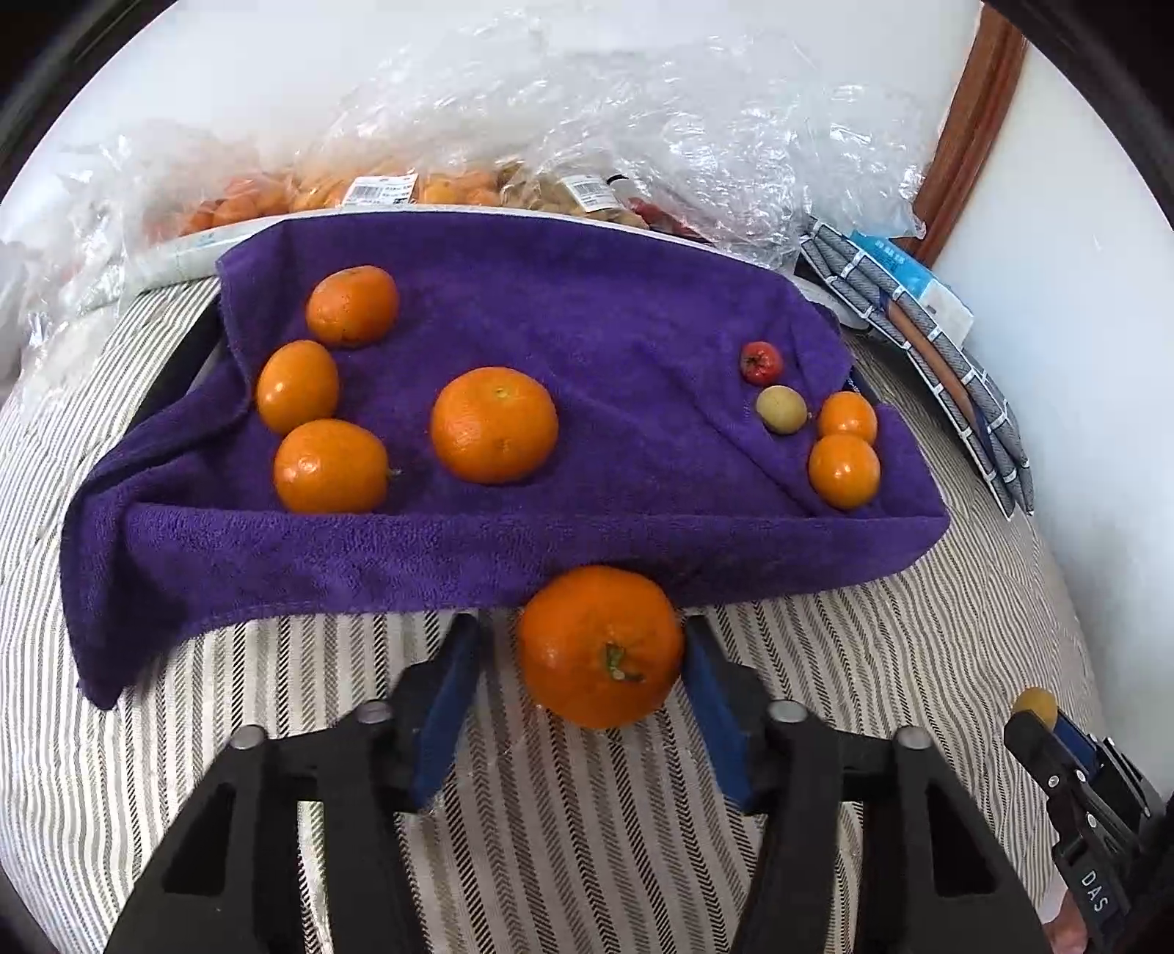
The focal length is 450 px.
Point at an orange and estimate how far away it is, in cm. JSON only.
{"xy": [600, 644], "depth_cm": 9.6}
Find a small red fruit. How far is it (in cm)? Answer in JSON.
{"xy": [760, 362], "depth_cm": 21.0}
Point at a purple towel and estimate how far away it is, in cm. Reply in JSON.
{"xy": [588, 323], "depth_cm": 21.2}
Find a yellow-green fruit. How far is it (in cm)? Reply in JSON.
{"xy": [782, 409], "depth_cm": 18.8}
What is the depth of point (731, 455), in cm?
18.2
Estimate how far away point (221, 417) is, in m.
0.129
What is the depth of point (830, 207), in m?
0.246
